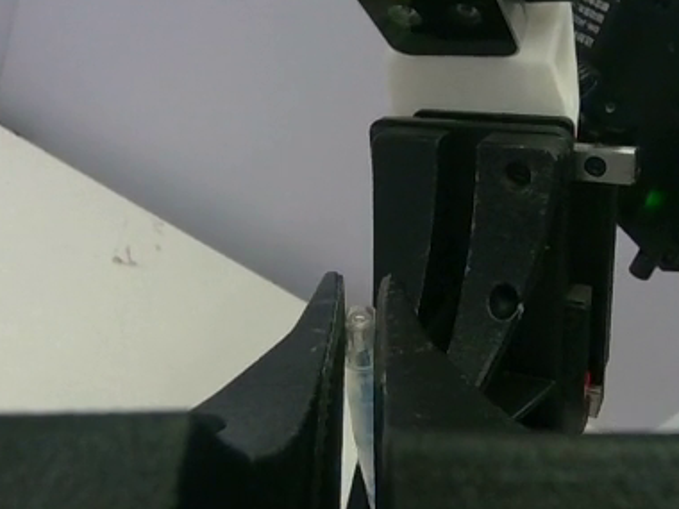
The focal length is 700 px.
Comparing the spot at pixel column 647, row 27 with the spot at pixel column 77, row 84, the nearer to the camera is the spot at pixel column 647, row 27.
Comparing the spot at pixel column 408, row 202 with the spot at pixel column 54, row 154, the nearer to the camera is the spot at pixel column 408, row 202.
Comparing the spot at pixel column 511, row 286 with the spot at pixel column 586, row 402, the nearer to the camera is the spot at pixel column 511, row 286.
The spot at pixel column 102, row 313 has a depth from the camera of 678 mm.
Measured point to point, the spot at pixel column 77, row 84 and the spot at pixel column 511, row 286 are 805 mm apart.
